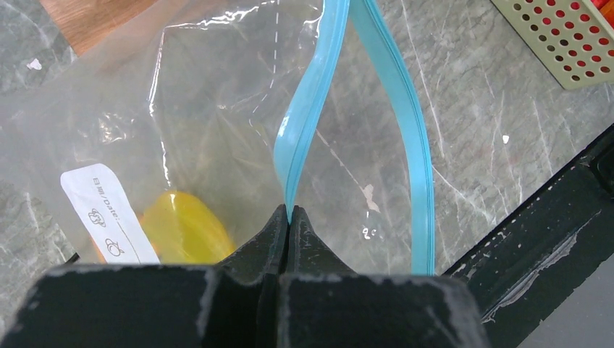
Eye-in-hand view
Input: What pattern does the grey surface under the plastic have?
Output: Marble-like, with pale veins
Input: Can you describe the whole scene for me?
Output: A black gripper is holding the edge of a clear plastic bag with a blue zip strip over a grey, stone-look surface. Something yellow shows through the bag near a label, and part of a perforated container is in the top right corner. A scuffed black object lies along the lower right.
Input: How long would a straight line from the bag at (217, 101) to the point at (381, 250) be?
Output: Around 23.5 cm.
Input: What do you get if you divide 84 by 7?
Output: Dividing 84 by 7 gives 12.
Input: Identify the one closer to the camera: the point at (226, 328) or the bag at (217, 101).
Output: The point at (226, 328).
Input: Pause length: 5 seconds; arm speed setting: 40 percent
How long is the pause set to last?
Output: 5 seconds
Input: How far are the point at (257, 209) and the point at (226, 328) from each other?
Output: 28.8 cm or so.
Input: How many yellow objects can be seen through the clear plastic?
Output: One
